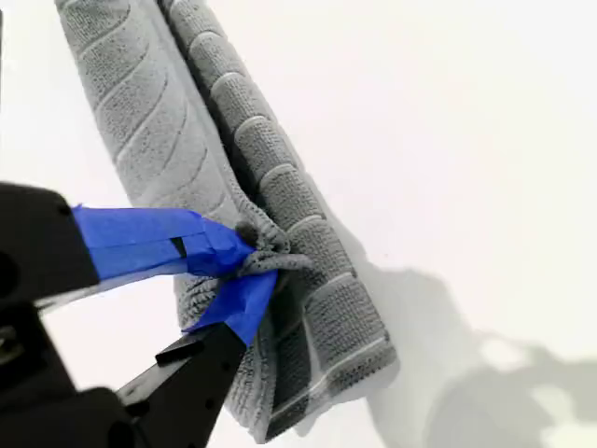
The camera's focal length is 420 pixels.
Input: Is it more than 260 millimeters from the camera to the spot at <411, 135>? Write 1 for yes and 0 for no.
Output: 0
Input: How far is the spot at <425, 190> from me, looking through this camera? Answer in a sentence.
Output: That's 146 millimeters.
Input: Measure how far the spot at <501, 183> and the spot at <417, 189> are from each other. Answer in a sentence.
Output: That's roughly 29 millimeters.
